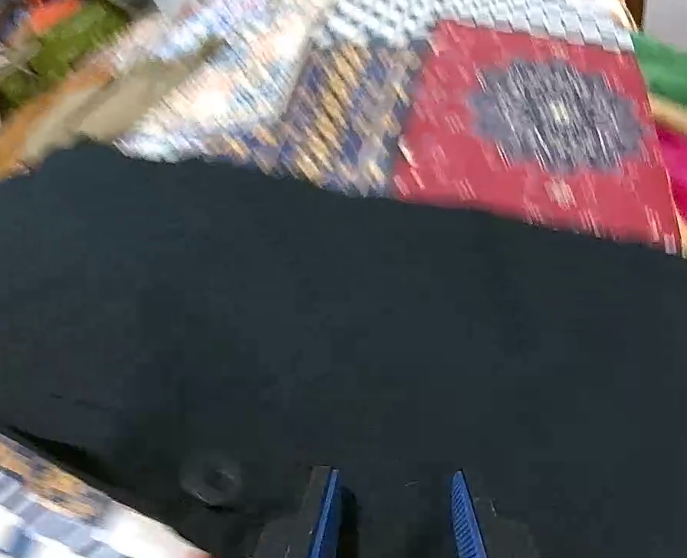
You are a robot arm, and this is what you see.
The spot at (x=8, y=158) appears at a camera distance of 29.7 inches.
The range from the camera to the spot at (x=162, y=81) is 19.3 inches.
The estimated depth of the spot at (x=157, y=300) from the camera is 7.7 inches.
In terms of distance to the camera, between the spot at (x=486, y=325) and the spot at (x=10, y=538) the larger belongs to the spot at (x=486, y=325).
Between the spot at (x=285, y=302) and the spot at (x=228, y=239), the one lying at greater depth is the spot at (x=228, y=239).
